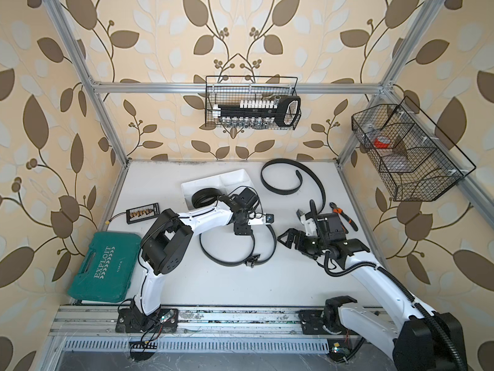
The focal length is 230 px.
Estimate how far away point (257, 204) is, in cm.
77.5
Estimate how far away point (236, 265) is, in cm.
87.6
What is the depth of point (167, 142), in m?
1.175
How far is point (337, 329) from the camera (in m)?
0.688
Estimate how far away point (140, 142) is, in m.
1.177
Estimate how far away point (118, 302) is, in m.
0.788
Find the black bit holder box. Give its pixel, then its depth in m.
(150, 211), 1.015 m
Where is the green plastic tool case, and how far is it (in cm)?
(108, 279), 80.3 cm
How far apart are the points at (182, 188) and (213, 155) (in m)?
0.313
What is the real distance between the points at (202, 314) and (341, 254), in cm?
49.0
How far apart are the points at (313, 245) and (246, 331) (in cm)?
35.9
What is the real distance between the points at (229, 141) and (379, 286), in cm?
86.0
